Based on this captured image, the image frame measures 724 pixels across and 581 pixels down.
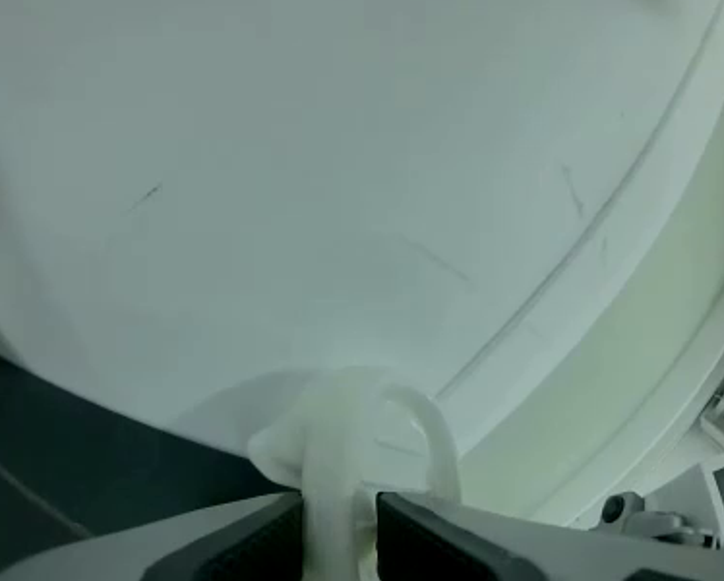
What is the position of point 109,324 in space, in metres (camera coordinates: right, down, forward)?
(-0.107, 0.010, 0.099)

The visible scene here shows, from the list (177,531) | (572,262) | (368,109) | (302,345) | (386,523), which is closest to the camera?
(177,531)

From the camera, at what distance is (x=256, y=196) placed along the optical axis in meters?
0.108

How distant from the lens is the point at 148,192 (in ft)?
0.301

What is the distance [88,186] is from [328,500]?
149mm

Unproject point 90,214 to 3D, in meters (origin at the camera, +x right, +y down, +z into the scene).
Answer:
(-0.099, -0.034, 0.085)

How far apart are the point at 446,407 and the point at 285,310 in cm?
13.9

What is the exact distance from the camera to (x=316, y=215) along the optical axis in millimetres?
119

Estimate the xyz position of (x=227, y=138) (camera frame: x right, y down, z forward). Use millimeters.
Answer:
(-47, -57, 97)

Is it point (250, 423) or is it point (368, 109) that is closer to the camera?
point (368, 109)

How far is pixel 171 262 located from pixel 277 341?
0.059 metres

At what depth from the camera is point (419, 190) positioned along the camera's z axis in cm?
13.1

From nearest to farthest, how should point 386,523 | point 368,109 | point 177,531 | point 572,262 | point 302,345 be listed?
point 177,531 → point 386,523 → point 368,109 → point 302,345 → point 572,262

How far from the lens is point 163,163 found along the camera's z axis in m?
0.091

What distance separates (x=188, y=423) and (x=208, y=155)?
0.425ft

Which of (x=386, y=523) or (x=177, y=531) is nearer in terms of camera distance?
(x=177, y=531)

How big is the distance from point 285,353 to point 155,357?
6.2 cm

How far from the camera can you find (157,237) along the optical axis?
0.322ft

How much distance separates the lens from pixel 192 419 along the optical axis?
0.129 meters

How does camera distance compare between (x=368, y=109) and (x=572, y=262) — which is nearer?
(x=368, y=109)

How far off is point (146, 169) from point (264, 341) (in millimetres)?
86

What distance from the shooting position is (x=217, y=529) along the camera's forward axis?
60 millimetres

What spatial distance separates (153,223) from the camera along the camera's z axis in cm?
9.6
